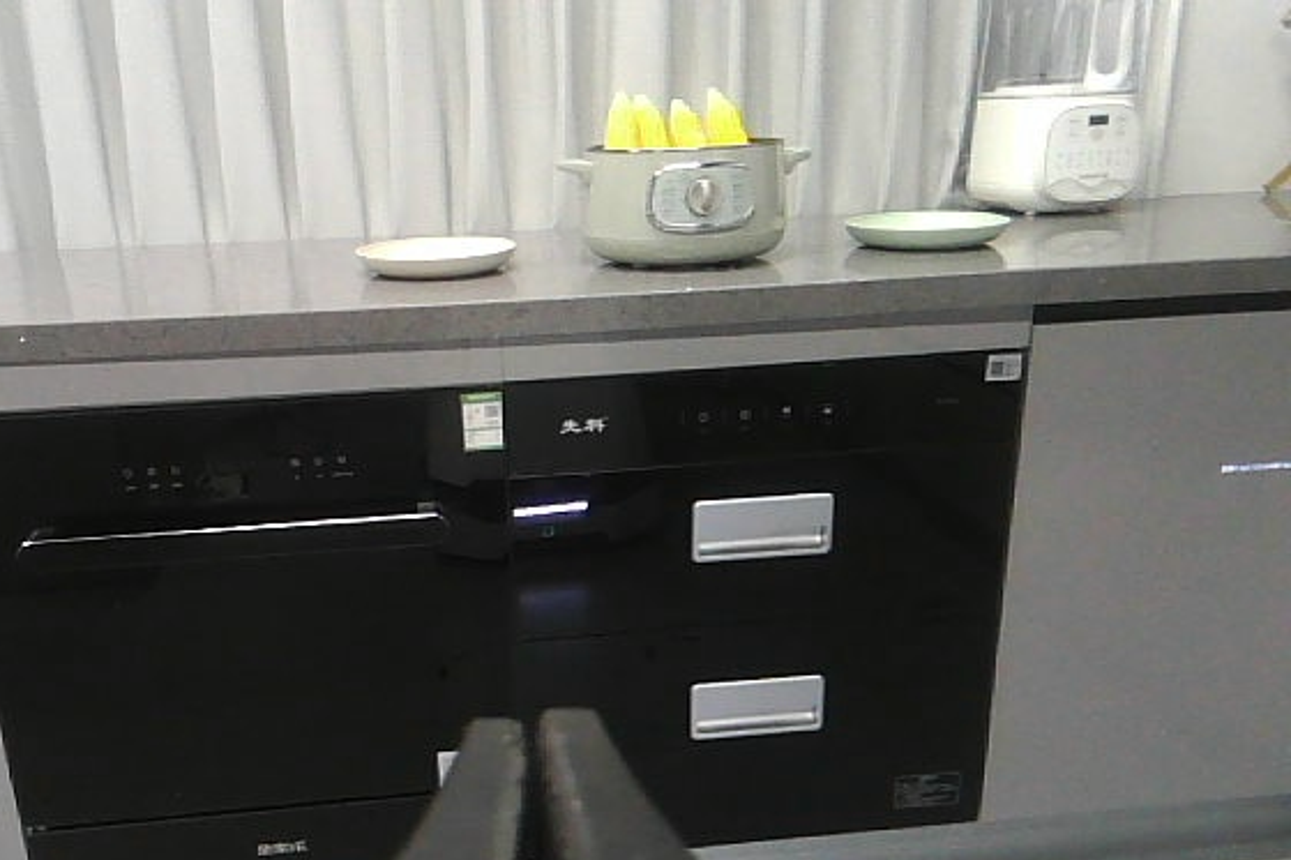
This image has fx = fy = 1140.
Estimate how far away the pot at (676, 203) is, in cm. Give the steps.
True size ≈ 23.0 cm
Endpoints: (586, 209), (784, 198)
Apparent size = √((784 - 586)² + (209 - 198)²) = 198 px
Depth = focal length × true size / apparent size = 1140 × 23.0 / 198 = 132.4 cm
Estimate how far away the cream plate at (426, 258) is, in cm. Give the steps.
True size ≈ 16.9 cm
Endpoints: (363, 258), (506, 258)
Apparent size = 506 - 363 = 143 px
Depth = focal length × true size / apparent size = 1140 × 16.9 / 143 = 134.7 cm
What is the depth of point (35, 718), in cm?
130.6
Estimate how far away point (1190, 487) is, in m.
1.363
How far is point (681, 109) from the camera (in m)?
1.468
